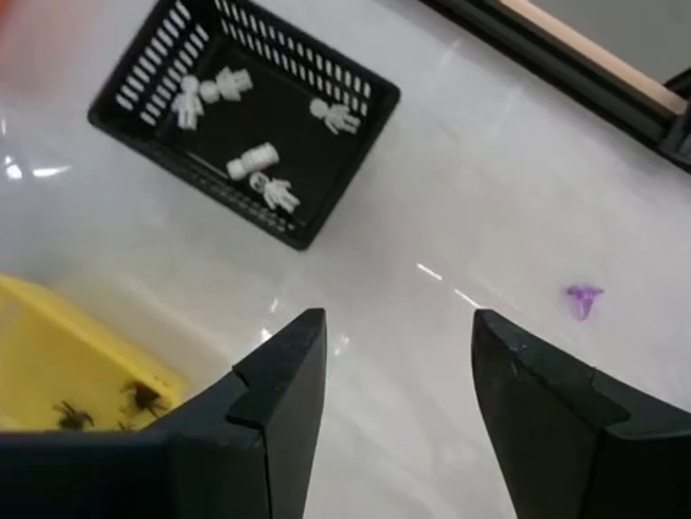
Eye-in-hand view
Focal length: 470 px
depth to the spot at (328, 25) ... 332 mm
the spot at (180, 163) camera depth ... 296 mm
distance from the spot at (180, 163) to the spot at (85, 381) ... 165 mm
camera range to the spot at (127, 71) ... 285 mm
